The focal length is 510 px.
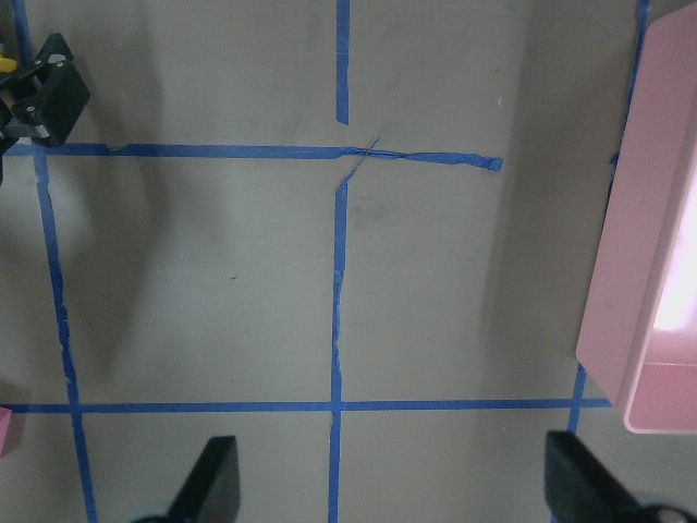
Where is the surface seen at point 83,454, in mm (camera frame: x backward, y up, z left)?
(-479, -182, 254)

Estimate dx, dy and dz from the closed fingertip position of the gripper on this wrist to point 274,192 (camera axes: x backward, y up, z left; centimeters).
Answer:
(-26.2, 11.7, 7.5)

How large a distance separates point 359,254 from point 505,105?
172mm

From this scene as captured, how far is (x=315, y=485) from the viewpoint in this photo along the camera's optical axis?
502 millimetres

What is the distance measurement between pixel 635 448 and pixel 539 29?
0.414m

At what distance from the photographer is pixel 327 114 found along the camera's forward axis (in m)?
0.408

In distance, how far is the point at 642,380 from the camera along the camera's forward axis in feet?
1.493

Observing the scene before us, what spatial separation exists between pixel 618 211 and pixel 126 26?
41.7cm

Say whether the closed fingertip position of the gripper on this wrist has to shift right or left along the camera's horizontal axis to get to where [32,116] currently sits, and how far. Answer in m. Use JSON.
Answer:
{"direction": "left", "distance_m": 0.208}

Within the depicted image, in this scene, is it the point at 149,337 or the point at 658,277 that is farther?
the point at 149,337

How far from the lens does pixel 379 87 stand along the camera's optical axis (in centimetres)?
40.4

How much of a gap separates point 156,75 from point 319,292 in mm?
219

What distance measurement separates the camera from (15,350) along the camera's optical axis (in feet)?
1.468

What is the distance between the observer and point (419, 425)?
49.0cm

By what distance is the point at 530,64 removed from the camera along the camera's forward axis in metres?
0.405

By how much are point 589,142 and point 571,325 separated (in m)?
0.166

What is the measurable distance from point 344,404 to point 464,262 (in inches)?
6.88

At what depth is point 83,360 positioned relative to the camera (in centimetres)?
45.3

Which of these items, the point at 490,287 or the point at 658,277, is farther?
the point at 490,287

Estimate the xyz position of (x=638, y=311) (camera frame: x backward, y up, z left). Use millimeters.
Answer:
(-377, -36, -216)

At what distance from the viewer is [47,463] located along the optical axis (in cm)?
48.0

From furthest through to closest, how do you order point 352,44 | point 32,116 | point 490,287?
point 490,287 → point 352,44 → point 32,116

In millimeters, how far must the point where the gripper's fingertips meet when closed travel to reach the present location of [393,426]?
344

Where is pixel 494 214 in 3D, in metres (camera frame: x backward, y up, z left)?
(-0.437, 0.043, -0.125)

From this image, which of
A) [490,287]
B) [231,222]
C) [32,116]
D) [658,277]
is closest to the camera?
[32,116]

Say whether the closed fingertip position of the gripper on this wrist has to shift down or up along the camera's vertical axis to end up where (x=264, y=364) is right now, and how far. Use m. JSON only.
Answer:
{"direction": "down", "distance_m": 0.035}

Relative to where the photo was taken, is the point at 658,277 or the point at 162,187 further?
the point at 162,187
